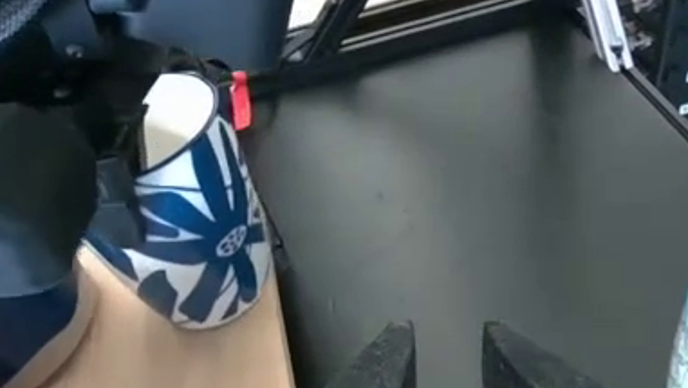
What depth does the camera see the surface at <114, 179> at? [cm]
roughly 21.6 centimetres
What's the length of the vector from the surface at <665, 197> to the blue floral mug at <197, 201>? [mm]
roughly 283 millimetres
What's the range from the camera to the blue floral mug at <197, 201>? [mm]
roughly 258 millimetres
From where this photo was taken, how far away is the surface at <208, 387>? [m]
roughly 0.270 metres
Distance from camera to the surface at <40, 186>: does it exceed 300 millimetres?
no
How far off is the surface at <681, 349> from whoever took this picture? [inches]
roughly 7.6 inches
